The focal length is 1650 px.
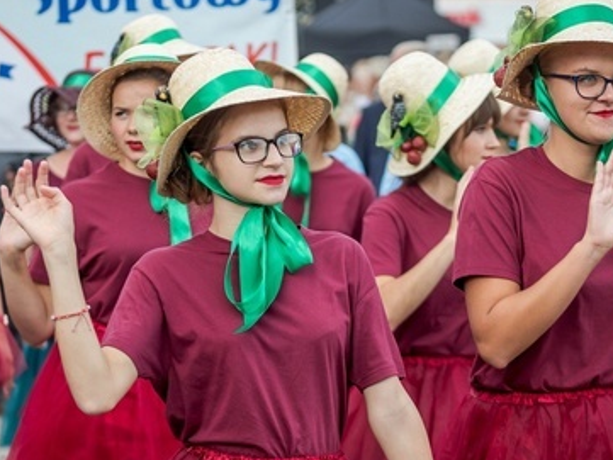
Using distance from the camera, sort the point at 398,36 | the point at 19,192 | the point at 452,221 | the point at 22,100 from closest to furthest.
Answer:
the point at 19,192 < the point at 452,221 < the point at 22,100 < the point at 398,36

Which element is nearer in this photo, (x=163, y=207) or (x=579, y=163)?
(x=579, y=163)

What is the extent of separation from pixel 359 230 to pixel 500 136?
29.2 inches

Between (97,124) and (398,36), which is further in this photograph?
(398,36)

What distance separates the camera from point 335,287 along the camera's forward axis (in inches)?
155

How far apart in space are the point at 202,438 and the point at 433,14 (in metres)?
14.1

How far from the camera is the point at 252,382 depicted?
3819 millimetres

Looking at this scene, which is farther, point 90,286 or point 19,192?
point 90,286

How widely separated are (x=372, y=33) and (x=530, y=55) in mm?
12678

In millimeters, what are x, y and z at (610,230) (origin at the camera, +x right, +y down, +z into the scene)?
(737, 0, 4034)

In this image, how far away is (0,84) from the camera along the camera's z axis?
8902 mm

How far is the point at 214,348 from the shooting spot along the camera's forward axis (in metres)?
3.83

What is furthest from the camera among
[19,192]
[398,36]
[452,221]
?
[398,36]

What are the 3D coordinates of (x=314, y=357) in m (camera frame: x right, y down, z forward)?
(0.02, 0.30, 3.86)

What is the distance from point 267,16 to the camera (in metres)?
8.54

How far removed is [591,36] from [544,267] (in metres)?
0.61

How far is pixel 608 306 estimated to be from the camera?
14.2 feet

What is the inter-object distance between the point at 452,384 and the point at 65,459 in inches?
53.4

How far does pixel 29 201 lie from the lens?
3889 mm

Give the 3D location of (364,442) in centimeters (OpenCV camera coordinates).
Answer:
(19, 71, 556)

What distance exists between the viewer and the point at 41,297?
5584 mm

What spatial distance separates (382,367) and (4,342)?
12.8 feet

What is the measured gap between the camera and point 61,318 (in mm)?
3679
